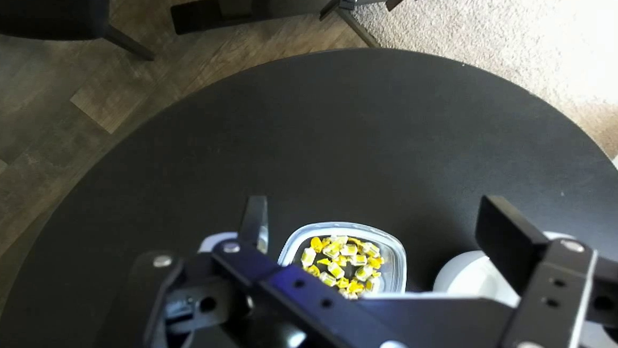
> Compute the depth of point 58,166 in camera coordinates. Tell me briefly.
The estimated depth of point 58,166 from the camera is 1.25 m.
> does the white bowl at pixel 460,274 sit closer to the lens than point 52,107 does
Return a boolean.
true
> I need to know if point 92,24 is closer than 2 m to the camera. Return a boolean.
true
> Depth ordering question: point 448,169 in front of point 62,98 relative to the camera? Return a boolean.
true
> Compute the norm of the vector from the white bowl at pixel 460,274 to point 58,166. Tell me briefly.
Straight-line distance, the white bowl at pixel 460,274 to point 58,166: 1.25 m.
